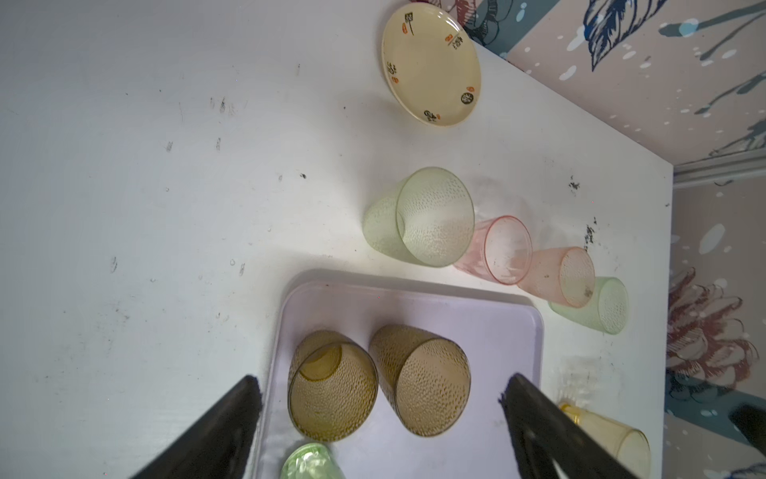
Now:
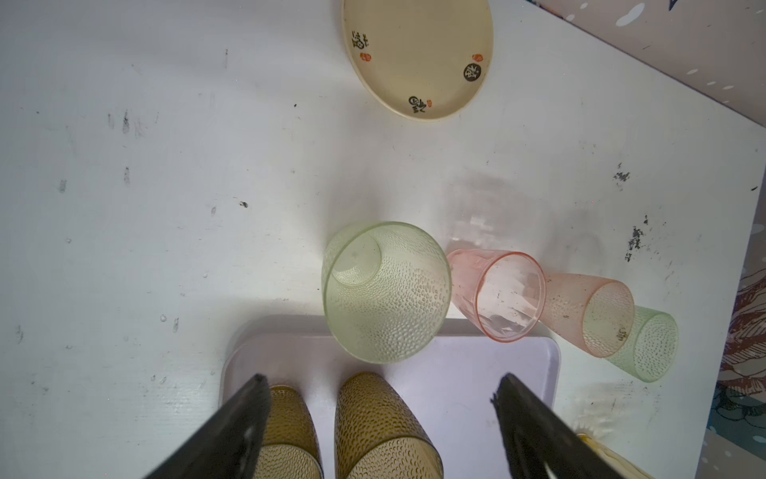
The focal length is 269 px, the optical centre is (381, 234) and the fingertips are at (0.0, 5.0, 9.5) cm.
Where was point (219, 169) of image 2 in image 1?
[287, 147]
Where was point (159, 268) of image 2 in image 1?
[234, 220]
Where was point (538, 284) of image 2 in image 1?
[526, 245]
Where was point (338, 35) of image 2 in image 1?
[378, 64]
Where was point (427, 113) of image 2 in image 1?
[437, 122]
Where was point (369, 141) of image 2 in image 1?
[396, 138]
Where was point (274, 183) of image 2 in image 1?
[326, 162]
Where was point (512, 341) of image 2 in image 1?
[510, 283]
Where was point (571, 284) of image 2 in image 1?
[547, 254]
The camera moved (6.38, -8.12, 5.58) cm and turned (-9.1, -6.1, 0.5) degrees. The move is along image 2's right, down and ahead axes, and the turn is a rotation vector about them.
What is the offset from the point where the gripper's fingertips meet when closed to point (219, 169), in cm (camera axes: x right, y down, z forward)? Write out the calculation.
In image 1: (287, 147)
Lens distortion: small
Corrected for the turn = (287, 147) rotated by (9.1, 6.1, -0.5) degrees = (312, 101)
Shift in x = 312 - 219 = 93 px
Pixels from centre = 312 - 381 = -69 px
Depth = (focal length * move right - pixels from centre * move ahead) / shift = (269 * 6.38 - (-69) * 5.58) / 93 = (1716.22 - (-385.02)) / 93 = 2101.24 / 93 = 22.6 cm
Right of the camera: about -13.6 cm
Down from the camera: about -5.1 cm
From the fingertips = (right, down, depth) - fingertips = (-13.6, -5.1, 22.6) - (0.0, 5.0, 9.5) = (-13.6, -10.1, 13.1) cm
Between the fingers? no
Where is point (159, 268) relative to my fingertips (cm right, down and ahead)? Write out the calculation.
In image 1: (234, 220)
Lens distortion: small
Corrected for the turn = (234, 220) rotated by (9.1, 6.1, -0.5) degrees = (267, 179)
Shift in x = 267 - 159 = 108 px
Pixels from centre = 267 - 381 = -114 px
Depth = (focal length * move right - pixels from centre * move ahead) / shift = (269 * 6.38 - (-114) * 5.58) / 108 = (1716.22 - (-636.12)) / 108 = 2352.34 / 108 = 21.8 cm
Right of the camera = (x - centre x) * depth / focal length = (159 - 381) * 21.8 / 269 = -18.0 cm
Down from the camera = (y - centre y) * depth / focal length = (268 - 234) * 21.8 / 269 = 2.8 cm
From the fingertips = (right, down, depth) - fingertips = (-18.0, 2.8, 21.8) - (0.0, 5.0, 9.5) = (-18.0, -2.2, 12.3) cm
Between the fingers? no
